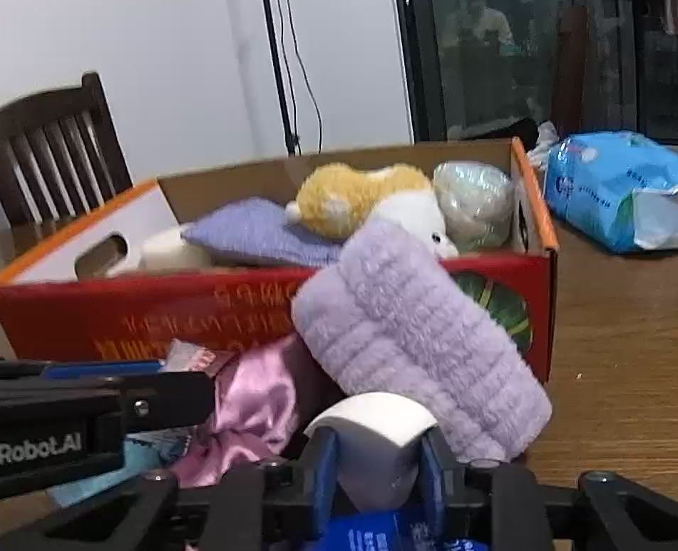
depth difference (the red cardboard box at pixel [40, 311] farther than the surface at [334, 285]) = 91 mm
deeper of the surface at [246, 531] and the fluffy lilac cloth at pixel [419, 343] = the fluffy lilac cloth at pixel [419, 343]
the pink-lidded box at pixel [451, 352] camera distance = pink-lidded box not found
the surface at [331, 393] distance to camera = 202 mm
